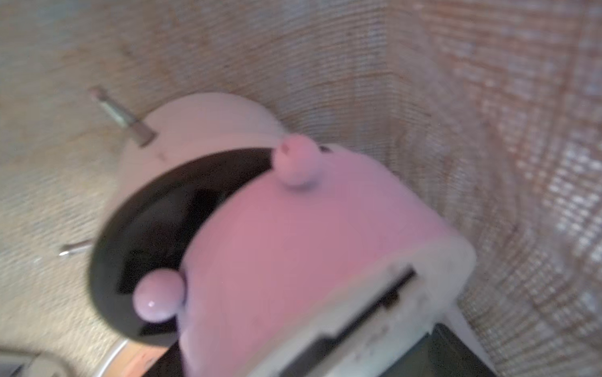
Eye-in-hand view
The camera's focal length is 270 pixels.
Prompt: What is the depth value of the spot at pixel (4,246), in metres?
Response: ~0.133 m

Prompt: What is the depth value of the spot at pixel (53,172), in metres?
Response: ~0.122 m

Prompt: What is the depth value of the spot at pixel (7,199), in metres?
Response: ~0.122 m

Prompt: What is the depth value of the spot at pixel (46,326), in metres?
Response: ~0.161 m

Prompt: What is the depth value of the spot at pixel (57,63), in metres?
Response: ~0.100 m

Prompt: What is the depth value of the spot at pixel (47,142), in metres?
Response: ~0.114 m

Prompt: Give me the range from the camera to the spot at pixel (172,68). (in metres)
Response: ~0.114 m

